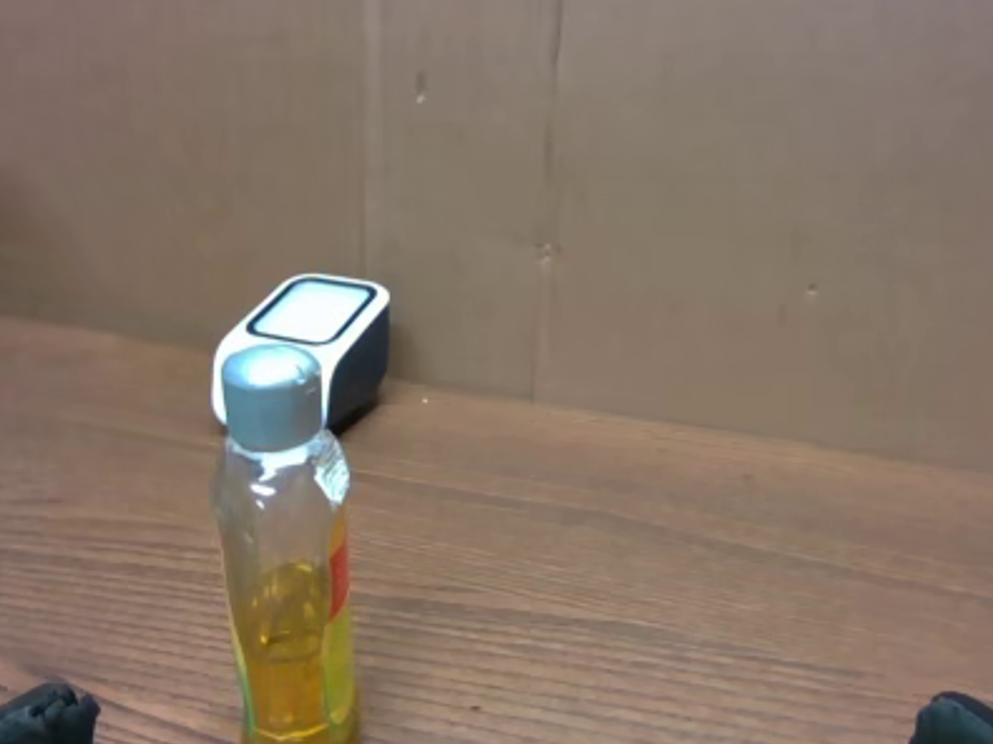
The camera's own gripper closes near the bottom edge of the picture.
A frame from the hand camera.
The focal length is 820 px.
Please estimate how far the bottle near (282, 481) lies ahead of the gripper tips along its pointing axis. 16.0 cm
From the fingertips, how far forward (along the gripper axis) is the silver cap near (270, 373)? 16.6 cm
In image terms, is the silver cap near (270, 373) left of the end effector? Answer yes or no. Yes
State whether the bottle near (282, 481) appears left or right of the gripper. Left
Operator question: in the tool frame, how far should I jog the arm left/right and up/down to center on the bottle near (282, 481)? Left 7.9 cm / down 5.3 cm
